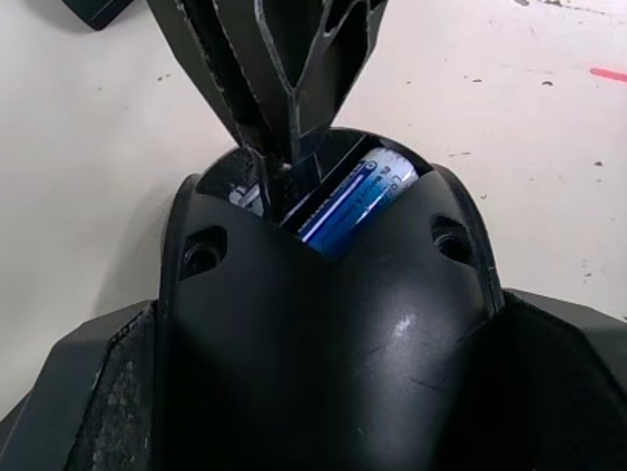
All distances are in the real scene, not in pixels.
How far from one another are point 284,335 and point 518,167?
8.8 centimetres

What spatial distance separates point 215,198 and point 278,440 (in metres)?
0.042

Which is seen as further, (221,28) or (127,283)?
(127,283)

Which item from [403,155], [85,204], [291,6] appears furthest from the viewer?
[85,204]

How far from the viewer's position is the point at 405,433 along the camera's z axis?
0.080m

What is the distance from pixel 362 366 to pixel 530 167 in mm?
87

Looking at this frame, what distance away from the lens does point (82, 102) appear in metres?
0.154

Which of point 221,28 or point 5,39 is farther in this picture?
point 5,39

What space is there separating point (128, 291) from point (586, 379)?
9.2 cm

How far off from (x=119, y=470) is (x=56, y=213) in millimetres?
85

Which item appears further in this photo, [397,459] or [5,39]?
[5,39]

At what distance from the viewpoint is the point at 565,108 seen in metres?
0.159

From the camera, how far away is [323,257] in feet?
0.305

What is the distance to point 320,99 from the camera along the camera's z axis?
0.095m

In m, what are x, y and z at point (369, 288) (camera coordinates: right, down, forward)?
(0.008, 0.008, 0.090)

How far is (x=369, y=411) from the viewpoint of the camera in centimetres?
8.1

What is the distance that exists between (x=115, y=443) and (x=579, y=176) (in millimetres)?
125

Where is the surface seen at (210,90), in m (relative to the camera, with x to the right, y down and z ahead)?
(-0.015, -0.021, 0.088)

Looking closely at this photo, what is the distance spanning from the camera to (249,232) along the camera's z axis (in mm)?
97

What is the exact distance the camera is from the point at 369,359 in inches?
3.32

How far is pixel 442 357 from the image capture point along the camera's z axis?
0.087m

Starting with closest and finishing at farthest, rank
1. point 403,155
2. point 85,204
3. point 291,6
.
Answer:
point 291,6 < point 403,155 < point 85,204

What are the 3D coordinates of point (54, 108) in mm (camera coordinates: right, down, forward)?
(-67, -33, 153)
